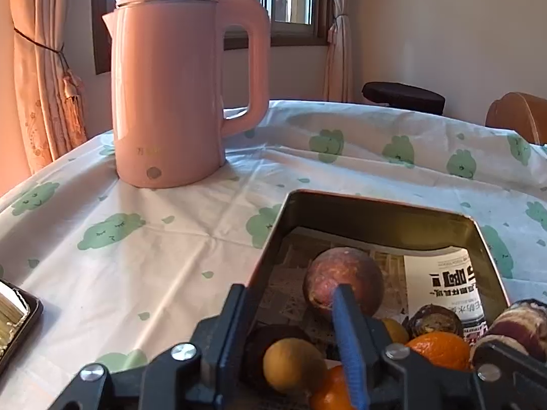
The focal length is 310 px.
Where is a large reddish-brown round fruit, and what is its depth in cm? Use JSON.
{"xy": [336, 267], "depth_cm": 16.8}
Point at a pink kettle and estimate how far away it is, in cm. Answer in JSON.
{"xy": [170, 125], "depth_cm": 30.1}
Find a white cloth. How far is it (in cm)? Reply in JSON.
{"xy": [125, 299], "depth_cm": 19.2}
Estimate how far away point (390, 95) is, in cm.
187.9
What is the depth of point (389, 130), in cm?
39.5
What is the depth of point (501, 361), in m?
0.08
